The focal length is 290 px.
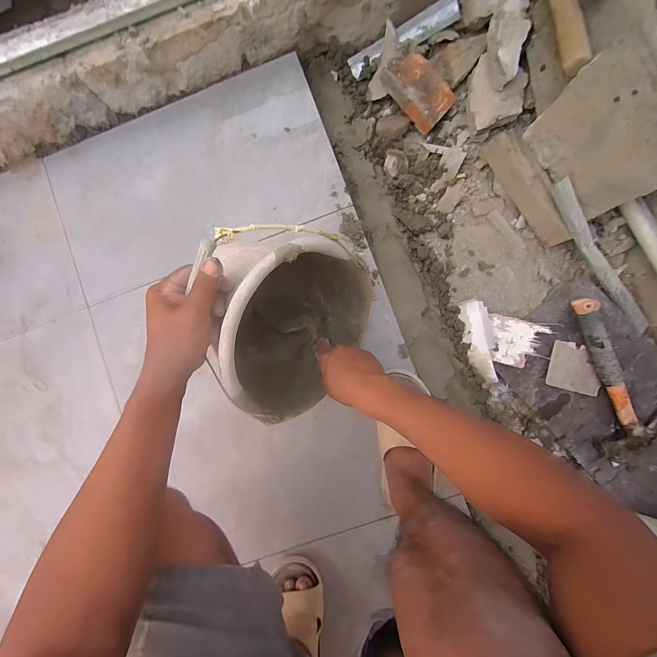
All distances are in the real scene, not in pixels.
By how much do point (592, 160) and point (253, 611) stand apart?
0.788 m

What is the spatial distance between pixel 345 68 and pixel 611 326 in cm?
75.4

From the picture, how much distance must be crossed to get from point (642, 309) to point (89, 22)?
117.7 cm

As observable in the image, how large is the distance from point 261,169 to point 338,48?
1.065 ft

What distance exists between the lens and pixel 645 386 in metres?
0.547

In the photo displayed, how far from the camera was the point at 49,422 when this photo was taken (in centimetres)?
61.8

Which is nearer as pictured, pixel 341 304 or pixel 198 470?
pixel 341 304

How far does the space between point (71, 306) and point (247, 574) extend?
2.053 feet

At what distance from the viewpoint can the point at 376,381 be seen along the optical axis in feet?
1.153

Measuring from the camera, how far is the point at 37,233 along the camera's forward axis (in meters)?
0.631

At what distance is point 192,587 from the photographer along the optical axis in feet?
1.063

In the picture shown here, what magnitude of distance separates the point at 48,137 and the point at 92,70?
0.632ft

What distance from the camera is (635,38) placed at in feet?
1.214

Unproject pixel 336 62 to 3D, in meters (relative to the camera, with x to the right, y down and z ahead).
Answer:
(0.017, -0.576, 0.631)

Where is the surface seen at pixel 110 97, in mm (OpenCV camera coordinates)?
(-434, -460, 580)

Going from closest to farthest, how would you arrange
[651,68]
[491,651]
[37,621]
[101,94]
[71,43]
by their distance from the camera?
[491,651]
[37,621]
[651,68]
[71,43]
[101,94]

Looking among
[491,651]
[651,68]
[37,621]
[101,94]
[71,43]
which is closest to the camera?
[491,651]

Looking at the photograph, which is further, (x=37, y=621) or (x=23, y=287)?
(x=23, y=287)

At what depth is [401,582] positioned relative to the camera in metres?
0.249

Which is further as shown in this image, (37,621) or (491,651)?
(37,621)

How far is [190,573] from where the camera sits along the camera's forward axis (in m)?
0.330

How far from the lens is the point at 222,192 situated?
1.975ft

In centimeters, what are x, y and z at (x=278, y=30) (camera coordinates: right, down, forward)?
(-9.7, -57.9, 56.5)
